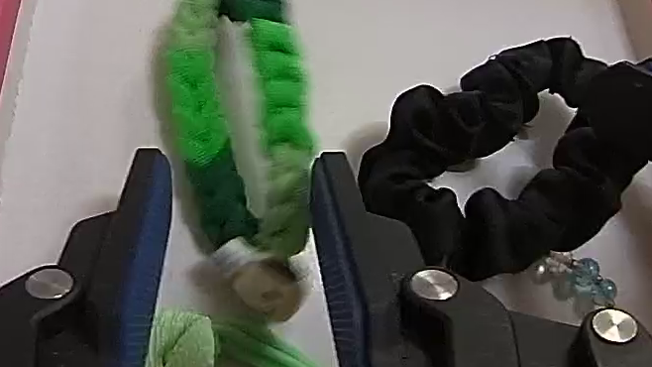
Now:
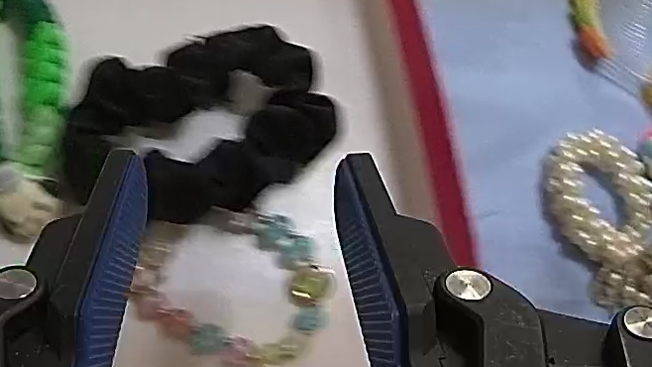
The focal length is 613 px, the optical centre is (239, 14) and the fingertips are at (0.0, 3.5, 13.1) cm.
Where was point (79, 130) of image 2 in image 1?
[394, 176]
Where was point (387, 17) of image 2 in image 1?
out of view
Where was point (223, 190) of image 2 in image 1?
[561, 230]
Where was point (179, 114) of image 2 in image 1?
[496, 148]
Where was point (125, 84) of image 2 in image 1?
[444, 116]
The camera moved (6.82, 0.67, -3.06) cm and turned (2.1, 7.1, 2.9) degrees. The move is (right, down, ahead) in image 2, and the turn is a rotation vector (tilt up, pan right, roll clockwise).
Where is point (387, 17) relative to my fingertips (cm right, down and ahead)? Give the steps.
Same point in image 1: out of view, so can't triangulate
Estimated depth ≈ 22.6 cm
Right of the camera = (x − centre x) × depth / focal length = (387 − 239) × 22.6 / 613 = 5.5 cm
Down from the camera = (y − centre y) × depth / focal length = (17 − 14) × 22.6 / 613 = 0.1 cm
Offset = (right, down, depth) − fingertips = (5.5, 0.1, 22.6) − (0.0, 3.5, 13.1) = (5.5, -3.4, 9.5) cm
Would closing now pinch that exact spot? no
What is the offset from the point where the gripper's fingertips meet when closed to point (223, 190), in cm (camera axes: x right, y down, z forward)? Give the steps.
Same point in image 1: (561, 230)
Lens distortion: too large to triangulate
Estimated depth ≈ 16.7 cm
Right of the camera ≈ -0.4 cm
Down from the camera ≈ 5.0 cm
Offset = (right, down, depth) − fingertips = (-0.4, 5.0, 16.7) − (0.0, 3.5, 13.1) = (-0.4, 1.5, 3.6) cm
Would closing now pinch that exact spot? no
